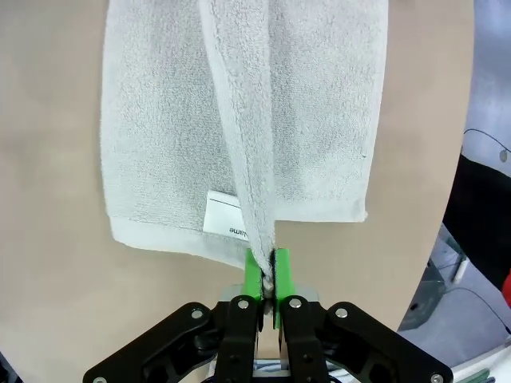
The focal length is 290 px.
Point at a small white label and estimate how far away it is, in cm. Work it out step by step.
Pixel: (222, 219)
Opposite edges: (223, 235), (232, 196)
Span in the image = √((232 - 223)² + (235 - 196)²) = 40 px
Physical span ≈ 3.1 cm
Distance from the camera = focal length · physical span / span in the image = 290 · 3.1 / 40 = 22.5 cm
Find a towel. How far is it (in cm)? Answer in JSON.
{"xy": [245, 100], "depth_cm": 14.6}
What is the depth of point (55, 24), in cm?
15.2
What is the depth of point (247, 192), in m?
0.14
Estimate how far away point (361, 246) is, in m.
0.24
